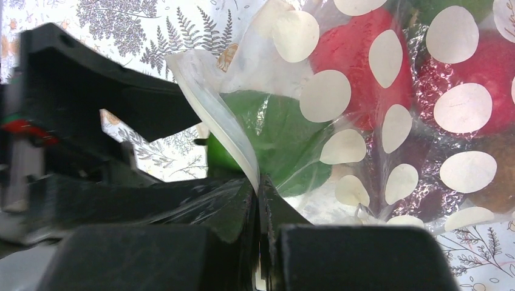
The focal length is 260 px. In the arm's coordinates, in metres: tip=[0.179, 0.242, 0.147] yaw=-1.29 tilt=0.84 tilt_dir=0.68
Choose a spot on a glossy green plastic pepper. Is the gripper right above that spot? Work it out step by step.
Glossy green plastic pepper: pixel (288, 139)
Going straight down, the gripper lands at: (313, 150)
Gap right in the picture ≈ 0.013 m (measured in the arm's xy plane; from this camera angle, the point appears left of the landing spot)
Gap up in the picture ≈ 0.023 m
Picture right, in the arm's axes = (cos(yaw), sin(yaw)) = (cos(-1.29), sin(-1.29)) = (0.277, -0.961)
Picture up, in the arm's axes = (-sin(yaw), cos(yaw)) = (0.961, 0.277)
Move = gap right × picture right + gap up × picture up = 0.013 × (0.277, -0.961) + 0.023 × (0.961, 0.277) = (0.026, -0.006) m
New position = tip + move = (0.179, 0.242) + (0.026, -0.006) = (0.205, 0.236) m
Distance to move = √(0.026² + (-0.006)²) = 0.027 m
Lined up (within 0.02 m)? 0.027 ≥ 0.02, so no
